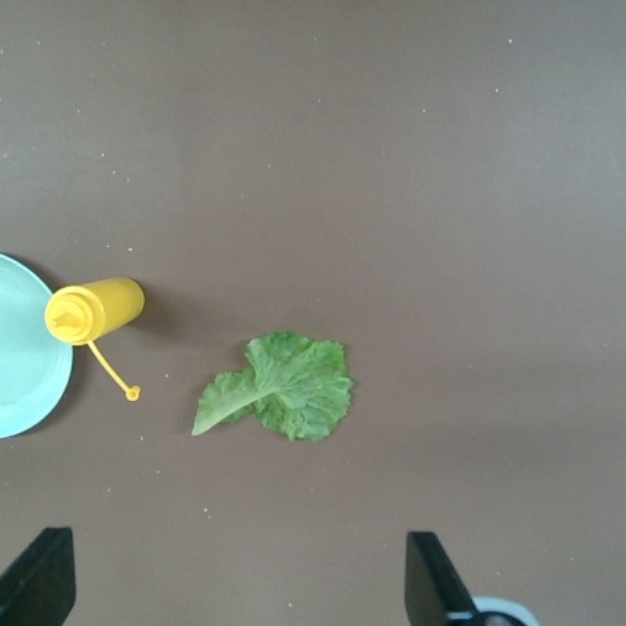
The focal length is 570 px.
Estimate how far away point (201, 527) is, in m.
0.634
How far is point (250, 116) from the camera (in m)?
0.553
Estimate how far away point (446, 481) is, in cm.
62.3
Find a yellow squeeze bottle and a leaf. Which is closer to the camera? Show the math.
Yellow squeeze bottle: at (82, 313), depth ≈ 43.6 cm
Leaf: at (297, 383), depth ≈ 58.4 cm
Compare the depths: 43.6 < 58.4
Answer: yellow squeeze bottle
